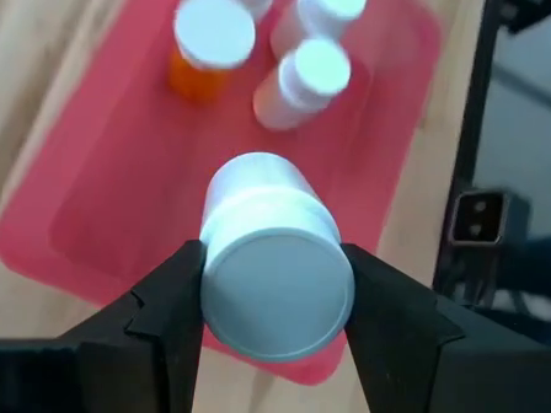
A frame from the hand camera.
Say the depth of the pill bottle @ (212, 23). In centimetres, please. 22.7
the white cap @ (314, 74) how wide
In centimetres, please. 4.3
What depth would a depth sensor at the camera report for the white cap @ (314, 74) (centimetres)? 23.5
